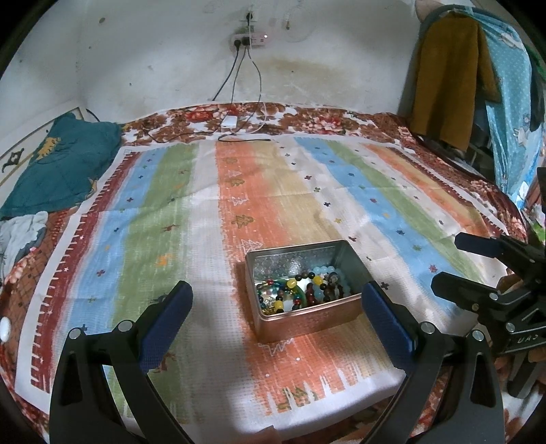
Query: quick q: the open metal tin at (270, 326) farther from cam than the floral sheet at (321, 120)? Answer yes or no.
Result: No.
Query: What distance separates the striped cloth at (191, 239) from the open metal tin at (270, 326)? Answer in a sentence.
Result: The direct distance between the striped cloth at (191, 239) and the open metal tin at (270, 326) works out to 22.0 cm.
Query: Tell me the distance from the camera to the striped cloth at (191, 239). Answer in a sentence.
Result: From the viewpoint of this photo, the striped cloth at (191, 239) is 34.4 cm away.
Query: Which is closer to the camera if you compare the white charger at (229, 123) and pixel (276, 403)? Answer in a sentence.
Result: Between the white charger at (229, 123) and pixel (276, 403), the lens is nearest to pixel (276, 403).
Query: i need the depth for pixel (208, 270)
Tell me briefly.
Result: The camera sees pixel (208, 270) at a depth of 29.7 cm.
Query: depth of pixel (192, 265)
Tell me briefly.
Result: The camera is separated from pixel (192, 265) by 30.1 cm.
